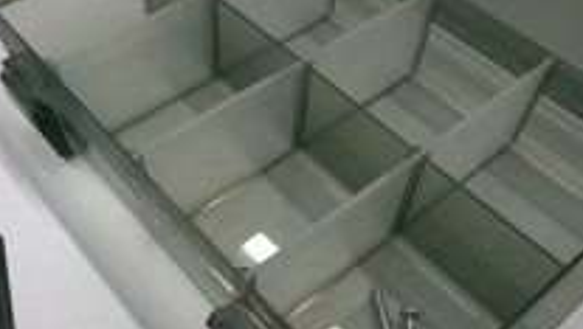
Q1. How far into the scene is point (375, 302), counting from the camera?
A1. Point (375, 302) sits 18.8 centimetres from the camera.

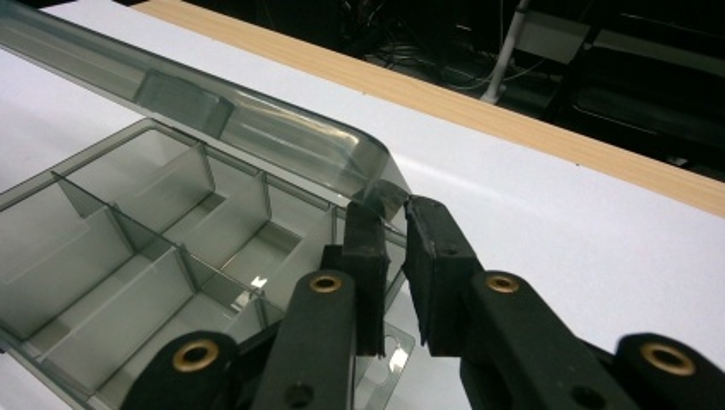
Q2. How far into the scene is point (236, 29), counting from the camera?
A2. Point (236, 29) sits 49.0 centimetres from the camera.

